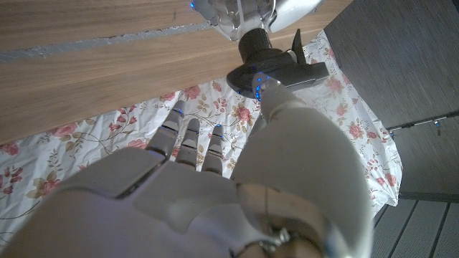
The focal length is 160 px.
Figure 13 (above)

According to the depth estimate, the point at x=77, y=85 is 1.1 ft from the camera.
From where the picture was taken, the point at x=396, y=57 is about 4.5 ft away.
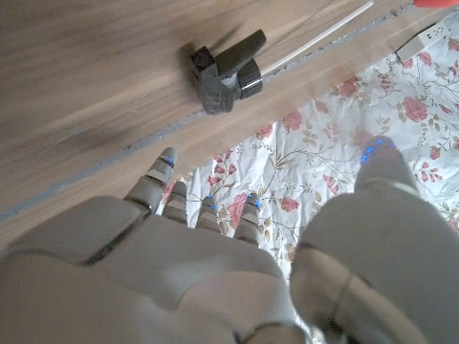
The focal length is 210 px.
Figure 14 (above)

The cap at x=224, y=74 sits 0.5 ft from the camera.
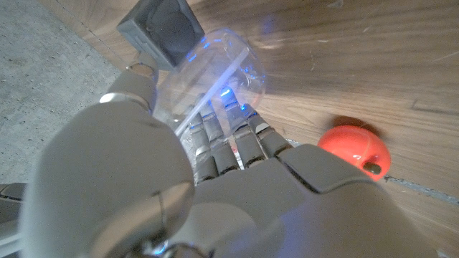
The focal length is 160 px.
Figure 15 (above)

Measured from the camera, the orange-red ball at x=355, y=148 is 0.5 ft away.
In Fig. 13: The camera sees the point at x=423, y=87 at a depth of 4.3 ft.
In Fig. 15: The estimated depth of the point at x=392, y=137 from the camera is 0.5 ft.
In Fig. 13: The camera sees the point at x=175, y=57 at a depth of 1.3 ft.
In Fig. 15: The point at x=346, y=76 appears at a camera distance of 0.4 ft.
